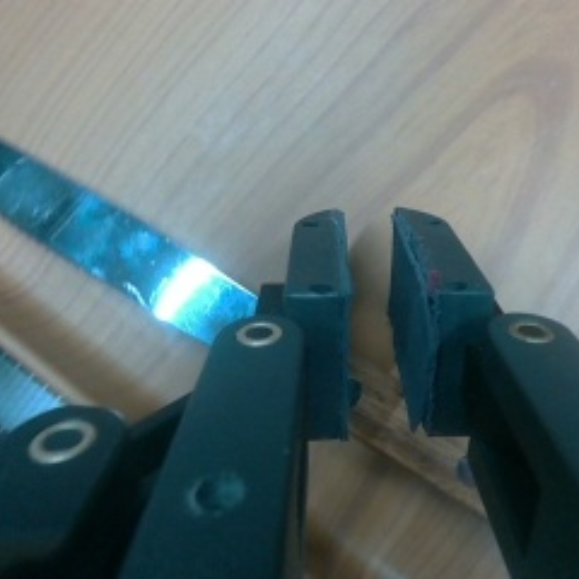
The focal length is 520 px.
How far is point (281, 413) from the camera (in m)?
0.063
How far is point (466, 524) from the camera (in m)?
0.132
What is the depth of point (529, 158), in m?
0.135
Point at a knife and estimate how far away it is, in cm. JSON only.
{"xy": [85, 230], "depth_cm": 13.1}
